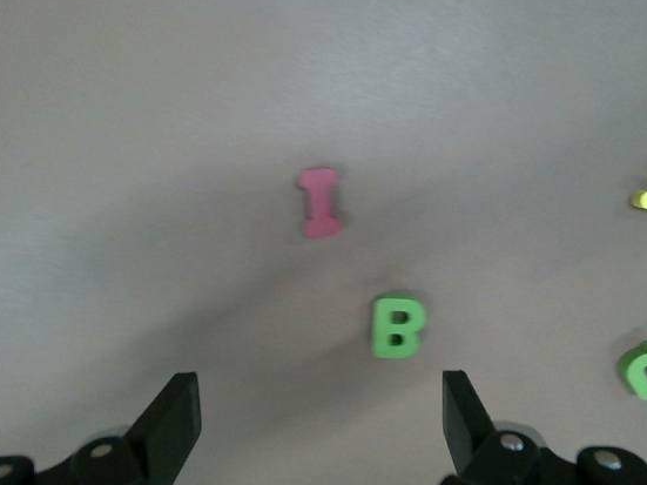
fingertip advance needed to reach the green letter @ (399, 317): 7 centimetres
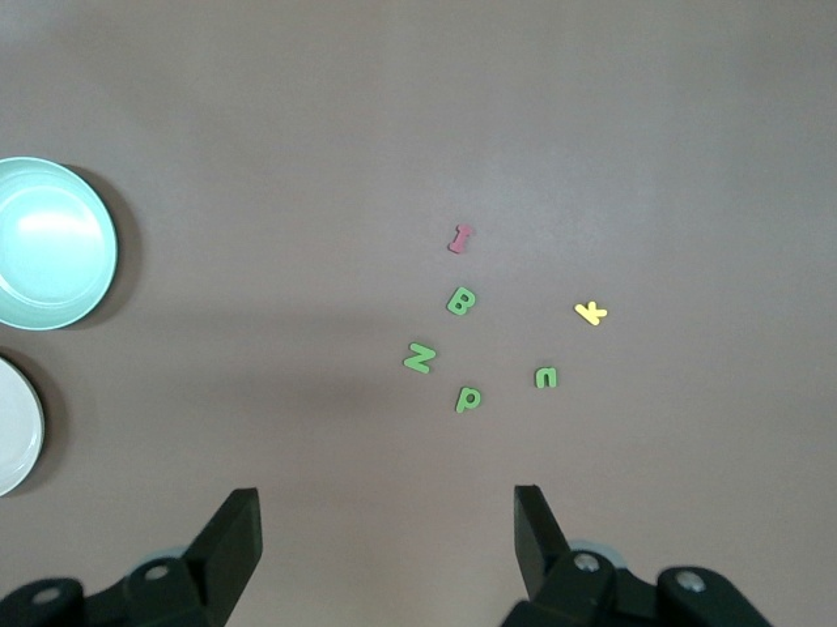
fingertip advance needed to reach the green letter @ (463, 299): 44 centimetres
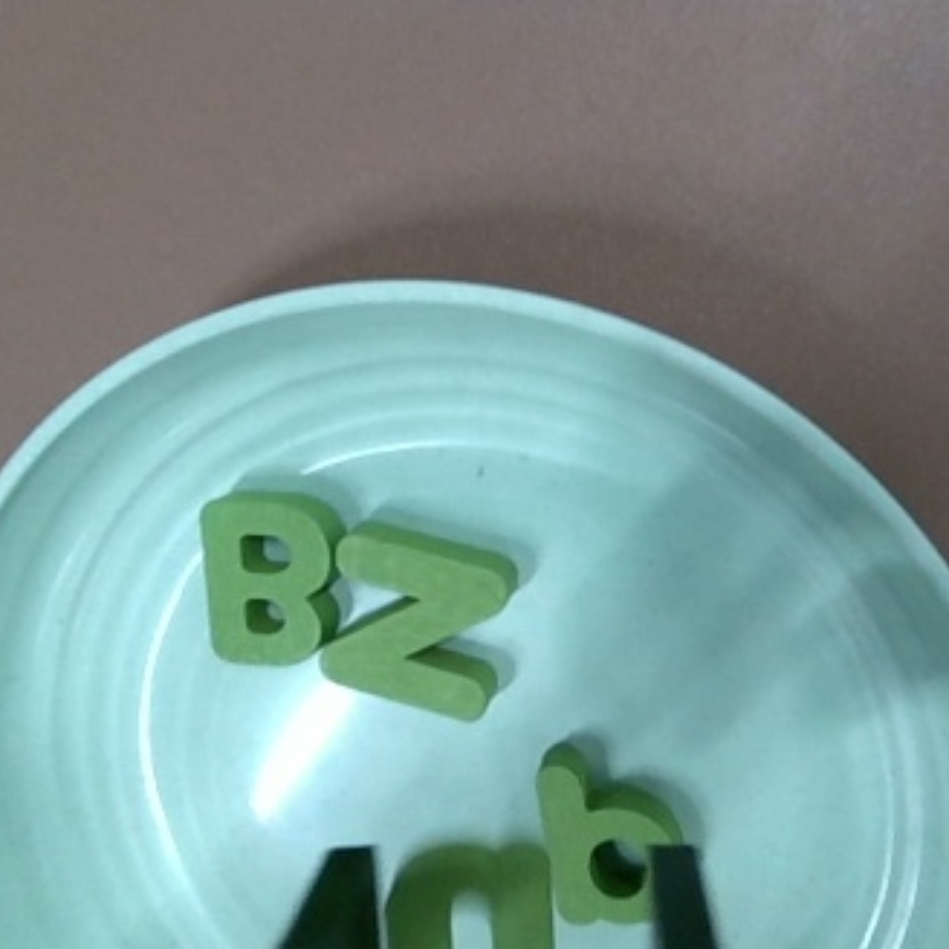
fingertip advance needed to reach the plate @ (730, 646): 3 centimetres
